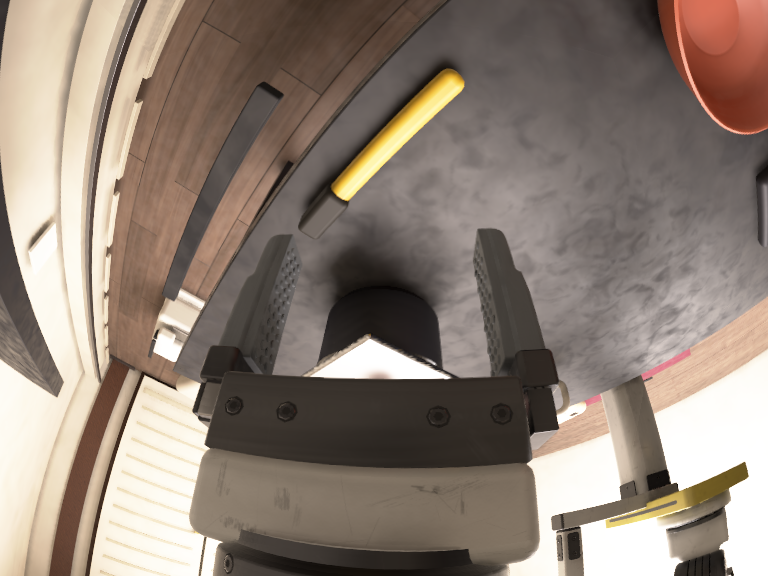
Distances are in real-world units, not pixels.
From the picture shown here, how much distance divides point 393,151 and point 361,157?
0.024 m

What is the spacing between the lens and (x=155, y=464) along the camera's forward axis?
6.762 feet

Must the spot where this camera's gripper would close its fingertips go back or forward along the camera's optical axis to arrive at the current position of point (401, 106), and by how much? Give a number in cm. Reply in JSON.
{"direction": "forward", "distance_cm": 8.6}

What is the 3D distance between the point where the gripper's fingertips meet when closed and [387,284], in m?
0.223

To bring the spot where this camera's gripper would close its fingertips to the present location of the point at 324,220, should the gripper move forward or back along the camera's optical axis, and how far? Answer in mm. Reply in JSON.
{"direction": "forward", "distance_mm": 138}

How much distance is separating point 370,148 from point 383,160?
0.50 inches

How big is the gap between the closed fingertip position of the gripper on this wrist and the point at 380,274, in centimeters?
21.2

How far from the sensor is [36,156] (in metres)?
0.568

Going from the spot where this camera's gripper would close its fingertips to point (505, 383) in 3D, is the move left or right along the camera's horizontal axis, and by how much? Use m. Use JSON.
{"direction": "right", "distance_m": 0.026}

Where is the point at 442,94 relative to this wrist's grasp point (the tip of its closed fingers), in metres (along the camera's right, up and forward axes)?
(0.037, 0.108, 0.062)

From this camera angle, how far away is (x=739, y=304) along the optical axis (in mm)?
344

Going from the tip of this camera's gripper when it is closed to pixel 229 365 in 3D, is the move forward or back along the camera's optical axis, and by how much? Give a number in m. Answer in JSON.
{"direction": "back", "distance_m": 0.046}

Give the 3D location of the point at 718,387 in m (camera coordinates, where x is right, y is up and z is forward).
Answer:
(3.630, -1.080, 2.285)

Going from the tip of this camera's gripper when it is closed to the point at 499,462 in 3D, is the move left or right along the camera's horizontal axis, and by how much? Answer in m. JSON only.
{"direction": "right", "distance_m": 0.022}

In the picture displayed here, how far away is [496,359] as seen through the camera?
0.090 m

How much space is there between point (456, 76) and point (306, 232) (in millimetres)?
170

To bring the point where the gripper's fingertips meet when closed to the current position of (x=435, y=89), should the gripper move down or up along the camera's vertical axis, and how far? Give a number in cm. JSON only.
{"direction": "up", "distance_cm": 11.1}

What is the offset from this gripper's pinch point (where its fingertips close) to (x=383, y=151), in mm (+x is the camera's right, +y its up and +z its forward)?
(-1, 79, 95)

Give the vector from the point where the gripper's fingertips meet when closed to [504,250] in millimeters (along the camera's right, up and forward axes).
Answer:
(41, -3, -19)

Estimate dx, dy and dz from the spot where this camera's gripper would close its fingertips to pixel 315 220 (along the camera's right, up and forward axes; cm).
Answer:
(-5.6, 3.9, 13.8)
